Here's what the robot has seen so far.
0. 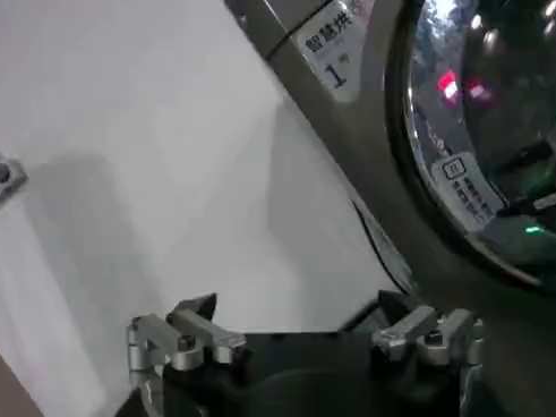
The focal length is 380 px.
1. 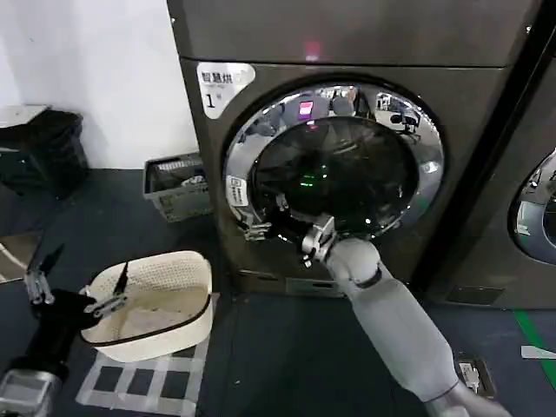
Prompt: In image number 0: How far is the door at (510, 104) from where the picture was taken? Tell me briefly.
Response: The door at (510, 104) sits 48.8 cm from the camera.

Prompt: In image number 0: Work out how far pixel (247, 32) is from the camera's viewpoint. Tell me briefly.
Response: In camera coordinates, pixel (247, 32) has a depth of 54.3 cm.

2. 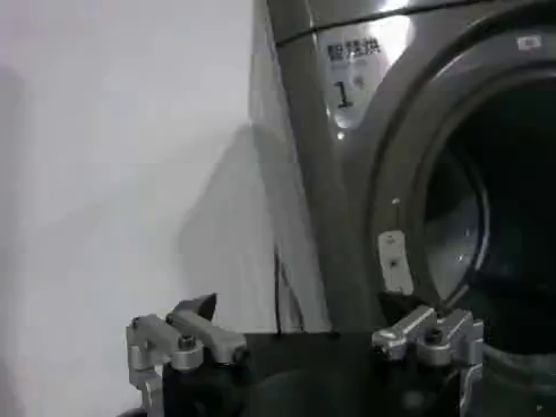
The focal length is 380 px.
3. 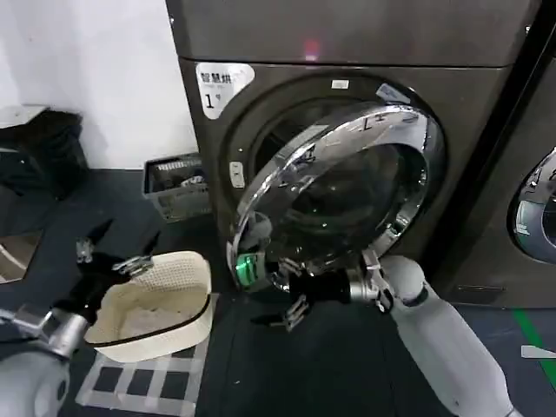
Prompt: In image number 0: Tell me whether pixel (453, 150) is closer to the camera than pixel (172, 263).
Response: yes

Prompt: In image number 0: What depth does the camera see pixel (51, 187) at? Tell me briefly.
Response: Pixel (51, 187) has a depth from the camera of 140.0 cm.

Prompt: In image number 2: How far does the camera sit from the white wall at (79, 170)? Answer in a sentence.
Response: The distance from the camera to the white wall at (79, 170) comes out to 114.7 cm.

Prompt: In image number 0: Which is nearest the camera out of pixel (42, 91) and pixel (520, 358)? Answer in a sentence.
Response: Between pixel (42, 91) and pixel (520, 358), the lens is nearest to pixel (520, 358).

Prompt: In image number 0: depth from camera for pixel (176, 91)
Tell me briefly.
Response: The distance from the camera to pixel (176, 91) is 131.7 cm.

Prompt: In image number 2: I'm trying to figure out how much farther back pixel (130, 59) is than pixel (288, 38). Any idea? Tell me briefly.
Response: Depth-wise, pixel (130, 59) exceeds pixel (288, 38) by 71.5 cm.

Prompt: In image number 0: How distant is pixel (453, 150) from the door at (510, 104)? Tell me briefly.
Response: The door at (510, 104) and pixel (453, 150) are 10.4 cm apart.

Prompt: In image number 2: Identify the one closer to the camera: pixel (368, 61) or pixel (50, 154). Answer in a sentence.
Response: Between pixel (50, 154) and pixel (368, 61), the nearer to the camera turns out to be pixel (368, 61).

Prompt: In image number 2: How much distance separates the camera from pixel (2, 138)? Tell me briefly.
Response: Pixel (2, 138) is at a depth of 113.1 cm.

